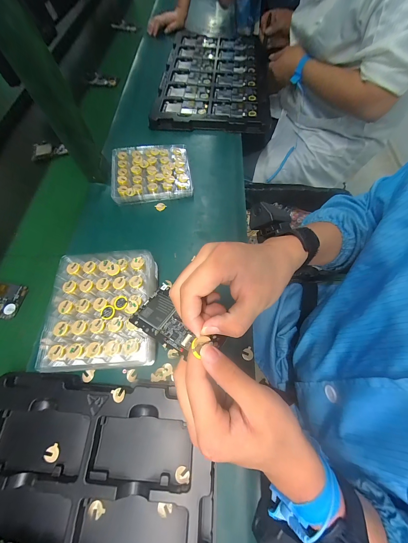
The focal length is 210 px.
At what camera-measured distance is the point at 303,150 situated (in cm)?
69.7

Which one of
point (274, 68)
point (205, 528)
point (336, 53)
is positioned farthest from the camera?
point (274, 68)

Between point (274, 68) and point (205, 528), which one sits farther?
point (274, 68)

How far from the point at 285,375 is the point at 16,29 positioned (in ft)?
2.187

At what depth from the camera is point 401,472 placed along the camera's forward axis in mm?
170

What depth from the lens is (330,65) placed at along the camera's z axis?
0.555m

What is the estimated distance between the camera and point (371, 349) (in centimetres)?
22.1

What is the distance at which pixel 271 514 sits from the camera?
200 millimetres

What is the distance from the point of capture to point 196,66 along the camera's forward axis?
2.221 feet

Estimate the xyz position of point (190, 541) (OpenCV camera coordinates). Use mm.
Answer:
(-15, 307, 239)

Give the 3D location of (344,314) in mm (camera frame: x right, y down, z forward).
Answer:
(194, 59, 290)

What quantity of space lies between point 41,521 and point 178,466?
0.538 feet

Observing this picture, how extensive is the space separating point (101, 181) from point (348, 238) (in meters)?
0.490

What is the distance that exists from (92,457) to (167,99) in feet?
2.653

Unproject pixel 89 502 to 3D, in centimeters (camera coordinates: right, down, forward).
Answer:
(-14.1, 28.5, 25.9)

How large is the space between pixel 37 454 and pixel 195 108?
2.574 feet

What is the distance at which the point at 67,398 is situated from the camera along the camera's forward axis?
309 millimetres

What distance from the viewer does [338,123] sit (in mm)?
640

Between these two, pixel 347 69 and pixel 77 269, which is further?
pixel 347 69

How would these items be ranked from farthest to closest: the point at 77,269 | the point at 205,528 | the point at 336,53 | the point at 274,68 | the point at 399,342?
1. the point at 274,68
2. the point at 336,53
3. the point at 77,269
4. the point at 205,528
5. the point at 399,342

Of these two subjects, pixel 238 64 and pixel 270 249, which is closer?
pixel 270 249

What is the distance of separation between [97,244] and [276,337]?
437 millimetres

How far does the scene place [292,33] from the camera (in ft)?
1.863
